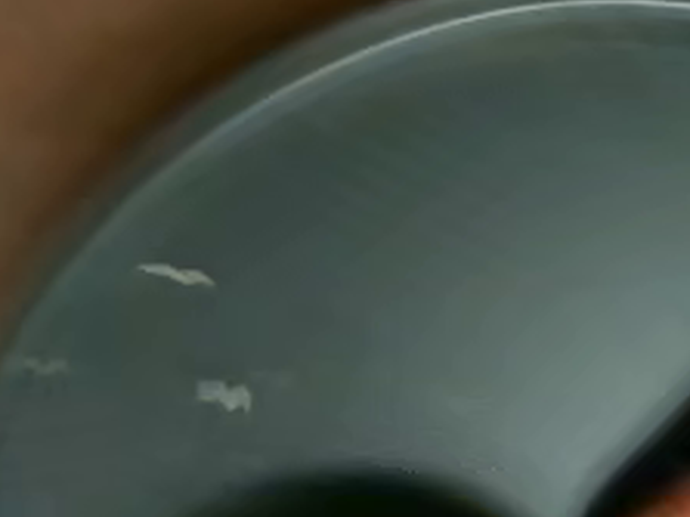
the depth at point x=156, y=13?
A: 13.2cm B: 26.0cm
B: 26.0cm
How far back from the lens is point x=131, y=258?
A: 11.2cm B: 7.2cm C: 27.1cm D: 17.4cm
C: 27.1cm
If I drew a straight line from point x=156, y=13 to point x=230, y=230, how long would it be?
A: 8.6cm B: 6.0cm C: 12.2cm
B: 6.0cm
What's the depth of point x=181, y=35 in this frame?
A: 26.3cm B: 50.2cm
A: 26.3cm
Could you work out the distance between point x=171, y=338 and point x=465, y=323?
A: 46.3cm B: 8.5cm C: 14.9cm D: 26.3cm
B: 8.5cm
